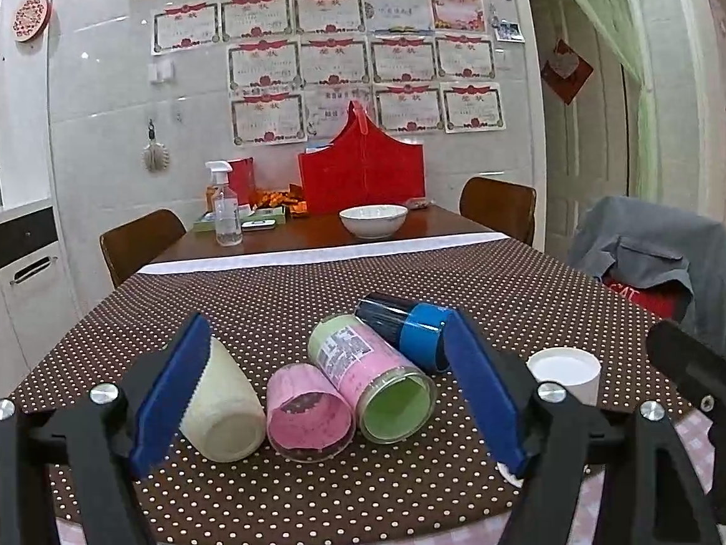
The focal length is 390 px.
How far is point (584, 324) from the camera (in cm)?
39.2
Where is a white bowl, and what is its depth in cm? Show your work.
Pixel: (378, 221)
Opposite edges: (343, 224), (404, 220)
Apparent size = sqrt((404 - 343)^2 + (224 - 220)^2) = 61 px
Physical size ≈ 14.7 cm
Depth = focal length * physical size / apparent size = 390 * 14.7 / 61 = 94.0 cm
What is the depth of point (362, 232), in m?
0.91
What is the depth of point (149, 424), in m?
0.07
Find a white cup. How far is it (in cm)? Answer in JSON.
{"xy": [572, 368], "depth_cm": 19.7}
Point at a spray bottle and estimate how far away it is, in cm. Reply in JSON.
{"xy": [222, 201], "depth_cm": 97.3}
